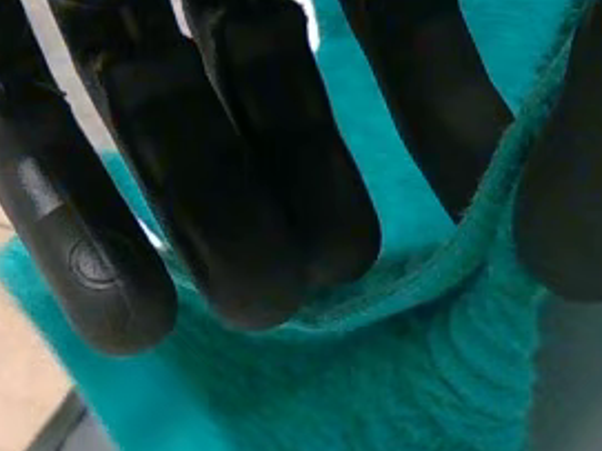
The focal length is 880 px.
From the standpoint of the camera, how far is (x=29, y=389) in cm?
33.5

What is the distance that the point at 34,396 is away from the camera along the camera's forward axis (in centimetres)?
33.4

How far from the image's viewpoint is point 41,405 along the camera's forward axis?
13.02 inches

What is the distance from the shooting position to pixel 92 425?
1.073 ft
